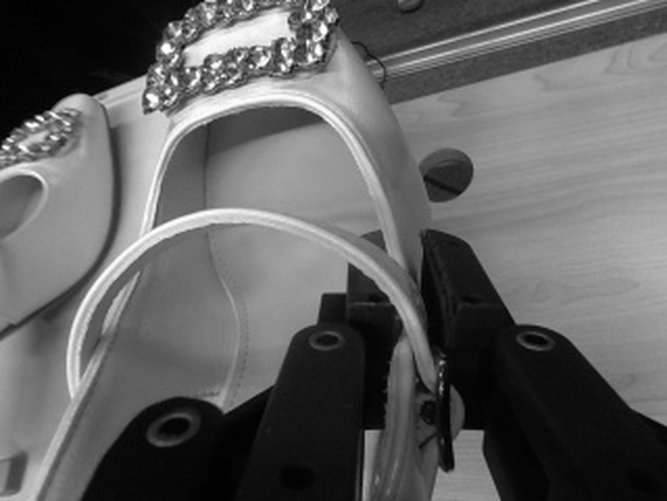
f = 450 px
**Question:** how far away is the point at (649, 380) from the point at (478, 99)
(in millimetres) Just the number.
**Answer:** 249

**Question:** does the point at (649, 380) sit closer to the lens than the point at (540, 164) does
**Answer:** yep

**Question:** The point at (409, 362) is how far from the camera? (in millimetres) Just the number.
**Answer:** 83

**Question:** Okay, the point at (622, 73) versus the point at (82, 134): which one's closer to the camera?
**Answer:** point at (82, 134)

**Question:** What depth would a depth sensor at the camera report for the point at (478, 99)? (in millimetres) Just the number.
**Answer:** 380

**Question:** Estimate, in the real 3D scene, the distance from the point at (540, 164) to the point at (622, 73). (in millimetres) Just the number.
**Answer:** 92

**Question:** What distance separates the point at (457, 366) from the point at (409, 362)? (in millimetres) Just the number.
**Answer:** 9

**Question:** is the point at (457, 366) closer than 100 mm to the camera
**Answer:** yep

